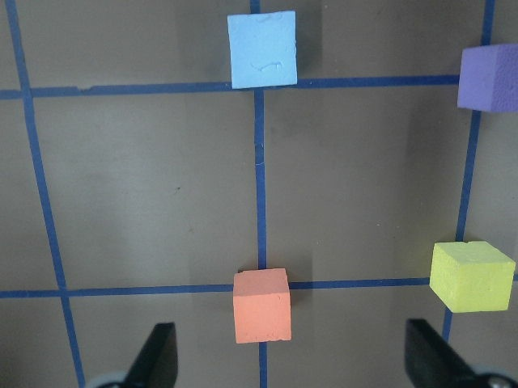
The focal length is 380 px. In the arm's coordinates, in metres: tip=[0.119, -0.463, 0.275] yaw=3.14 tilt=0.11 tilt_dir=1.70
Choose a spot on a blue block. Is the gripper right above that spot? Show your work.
Blue block: pixel (263, 52)
Where the gripper would land: (268, 193)
Offset right in the picture ≈ -0.003 m
Offset up in the picture ≈ 0.141 m
Picture right, in the arm's axes = (cos(yaw), sin(yaw)) = (cos(3.14), sin(3.14)) = (-1.000, 0.002)
Picture up, in the arm's axes = (-sin(yaw), cos(yaw)) = (-0.002, -1.000)
Move = offset right · picture right + offset up · picture up = -0.003 · (-1.000, 0.002) + 0.141 · (-0.002, -1.000) = (0.003, -0.141) m
New position = tip + move = (0.119, -0.463) + (0.003, -0.141) = (0.122, -0.604) m
Length of the move = √(0.003² + (-0.141)²) = 0.141 m
Lined up (within 0.02 m)? 0.141 ≥ 0.02, so no
